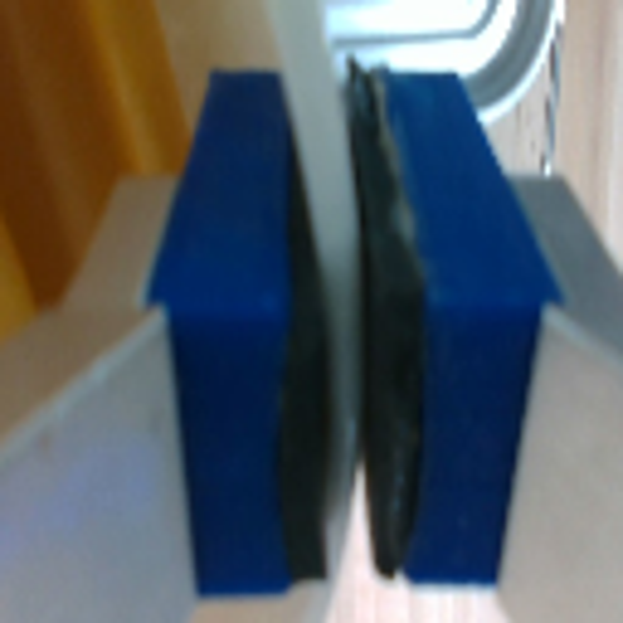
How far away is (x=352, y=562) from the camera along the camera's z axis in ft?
1.15

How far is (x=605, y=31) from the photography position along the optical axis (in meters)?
0.29

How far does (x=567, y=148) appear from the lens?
0.30 meters

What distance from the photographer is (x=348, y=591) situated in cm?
35.4

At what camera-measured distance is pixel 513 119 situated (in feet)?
0.95

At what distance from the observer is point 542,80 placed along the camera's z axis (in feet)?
0.95

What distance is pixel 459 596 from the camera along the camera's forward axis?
1.169 ft

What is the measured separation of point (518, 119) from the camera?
29.0cm

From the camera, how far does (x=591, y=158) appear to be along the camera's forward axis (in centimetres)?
30.6

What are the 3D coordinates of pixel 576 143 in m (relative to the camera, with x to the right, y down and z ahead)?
(0.131, -0.062, 0.301)

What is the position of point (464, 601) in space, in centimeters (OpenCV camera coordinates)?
(8.9, 12.8, 35.5)

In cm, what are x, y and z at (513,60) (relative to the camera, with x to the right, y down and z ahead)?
(9.5, -8.8, 28.7)
